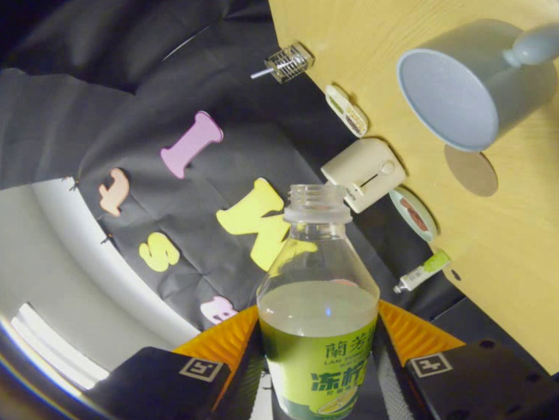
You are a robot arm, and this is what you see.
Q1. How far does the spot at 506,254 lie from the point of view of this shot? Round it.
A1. Approximately 27 cm

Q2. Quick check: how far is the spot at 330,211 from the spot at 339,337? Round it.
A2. Approximately 7 cm

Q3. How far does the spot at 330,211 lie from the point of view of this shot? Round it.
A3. Approximately 11 cm

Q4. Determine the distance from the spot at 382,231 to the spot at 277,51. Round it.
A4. Approximately 86 cm

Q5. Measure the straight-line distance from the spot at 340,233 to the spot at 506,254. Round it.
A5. Approximately 42 cm

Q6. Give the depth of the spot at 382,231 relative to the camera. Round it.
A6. Approximately 80 cm

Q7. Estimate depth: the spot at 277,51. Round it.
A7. Approximately 68 cm

